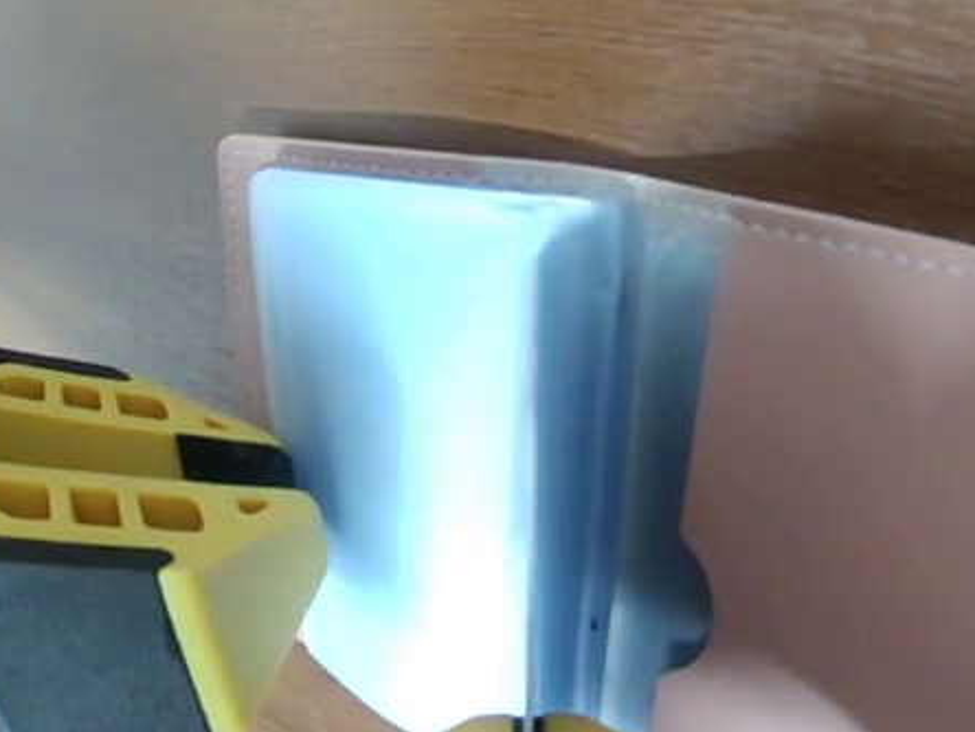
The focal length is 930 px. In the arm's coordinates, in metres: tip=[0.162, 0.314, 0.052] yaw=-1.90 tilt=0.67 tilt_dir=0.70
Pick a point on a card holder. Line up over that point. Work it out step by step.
Card holder: at (802, 495)
Where the gripper would land: (698, 618)
Offset right in the image: about 0.013 m
Offset up in the image: about 0.021 m
Image right, in the arm's axes = (cos(yaw), sin(yaw)) = (cos(-1.90), sin(-1.90)) = (-0.323, -0.946)
Image up, in the arm's axes = (-sin(yaw), cos(yaw)) = (0.946, -0.323)
Move = offset right * image right + offset up * image up = 0.013 * (-0.323, -0.946) + 0.021 * (0.946, -0.323) = (0.016, -0.019) m
Goal = tip + move = (0.162, 0.314) + (0.016, -0.019) = (0.178, 0.295) m
Length of the move = sqrt(0.016^2 + (-0.019)^2) = 0.025 m
Lined up before the move (within 0.02 m)? 0.025 >= 0.02, so no
